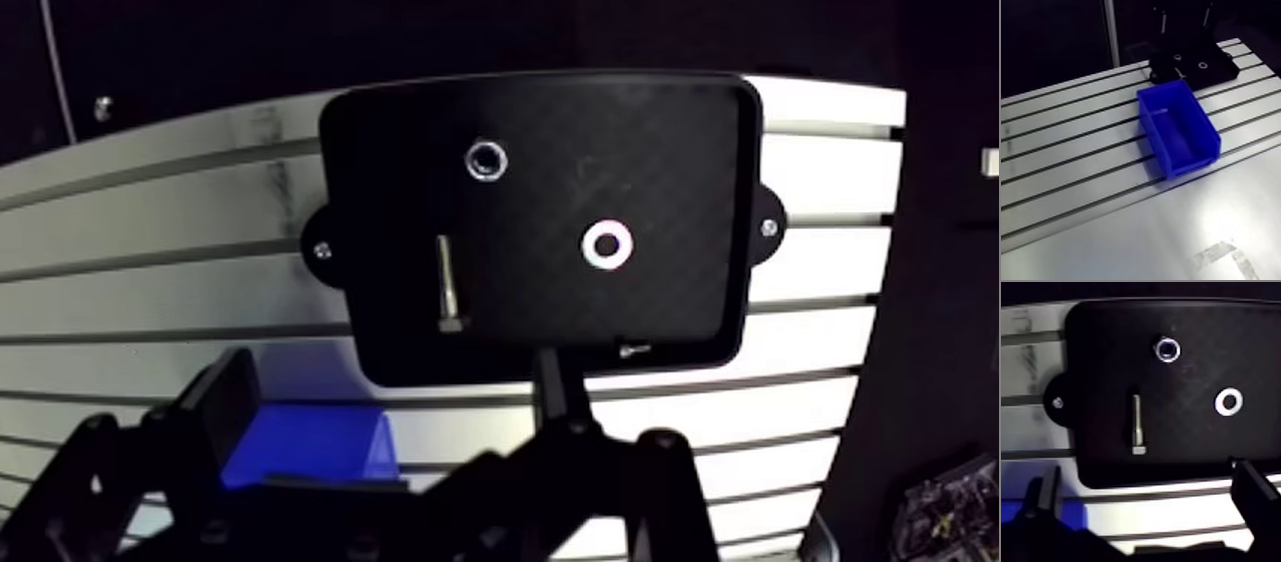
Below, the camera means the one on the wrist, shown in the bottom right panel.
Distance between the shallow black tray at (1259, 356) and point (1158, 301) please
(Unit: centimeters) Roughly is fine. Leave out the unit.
10
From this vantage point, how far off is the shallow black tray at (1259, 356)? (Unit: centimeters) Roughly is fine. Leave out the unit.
28
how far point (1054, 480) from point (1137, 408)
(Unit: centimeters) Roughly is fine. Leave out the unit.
14
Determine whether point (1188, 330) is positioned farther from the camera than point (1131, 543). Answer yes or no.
No
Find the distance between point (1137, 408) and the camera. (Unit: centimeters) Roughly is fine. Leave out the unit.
27
